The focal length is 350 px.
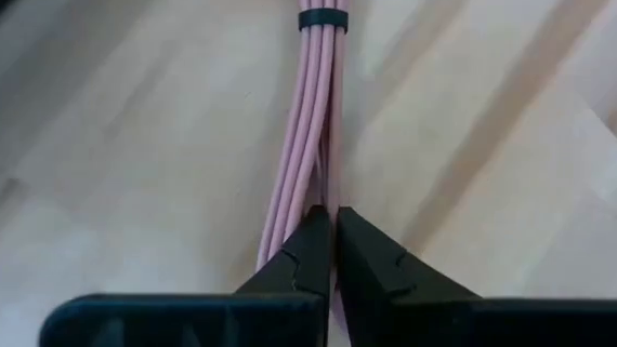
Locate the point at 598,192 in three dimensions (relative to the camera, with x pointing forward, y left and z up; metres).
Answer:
(0.131, -0.107, -0.007)

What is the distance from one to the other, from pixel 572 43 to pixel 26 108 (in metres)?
0.17

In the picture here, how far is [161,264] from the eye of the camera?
0.326 feet

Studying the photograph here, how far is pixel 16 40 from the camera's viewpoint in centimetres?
8.6

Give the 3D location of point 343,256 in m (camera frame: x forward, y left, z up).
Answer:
(0.086, -0.009, -0.020)

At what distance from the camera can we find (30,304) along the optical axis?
3.64 inches

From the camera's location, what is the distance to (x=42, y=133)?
0.09 m

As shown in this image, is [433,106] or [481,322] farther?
[433,106]

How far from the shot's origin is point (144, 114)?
95mm

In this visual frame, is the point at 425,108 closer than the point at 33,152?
No

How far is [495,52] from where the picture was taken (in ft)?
0.39

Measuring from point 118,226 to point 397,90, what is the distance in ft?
0.30

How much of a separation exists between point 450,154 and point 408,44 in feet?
0.12

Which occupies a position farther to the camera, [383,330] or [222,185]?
[222,185]

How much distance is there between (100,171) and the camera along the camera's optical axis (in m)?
0.09

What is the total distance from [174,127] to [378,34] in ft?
0.22

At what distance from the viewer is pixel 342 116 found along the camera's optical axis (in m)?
0.11
